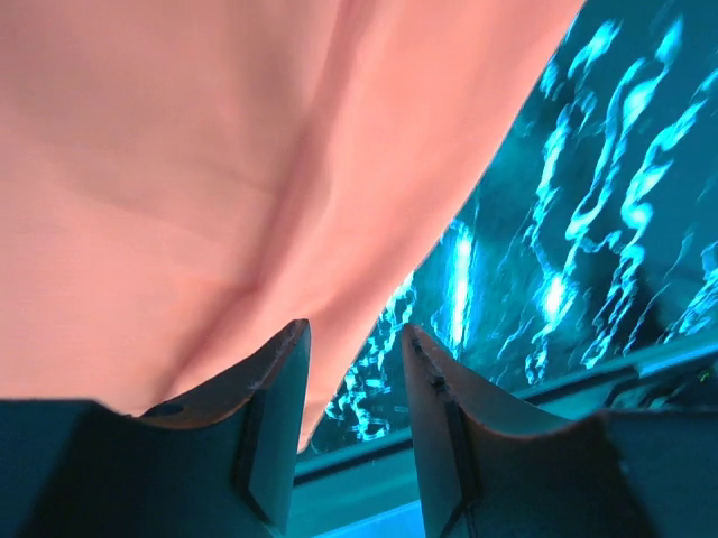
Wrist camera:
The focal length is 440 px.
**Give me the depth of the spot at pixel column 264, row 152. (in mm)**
178 mm

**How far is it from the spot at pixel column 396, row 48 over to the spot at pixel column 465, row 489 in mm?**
159 mm

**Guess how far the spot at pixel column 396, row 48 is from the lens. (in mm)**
169 mm

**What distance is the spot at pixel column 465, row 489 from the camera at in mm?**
61 mm

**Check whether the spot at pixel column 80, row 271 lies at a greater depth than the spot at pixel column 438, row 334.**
no

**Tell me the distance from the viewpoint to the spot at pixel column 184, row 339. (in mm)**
233 mm

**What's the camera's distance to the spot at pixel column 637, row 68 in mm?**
214 mm

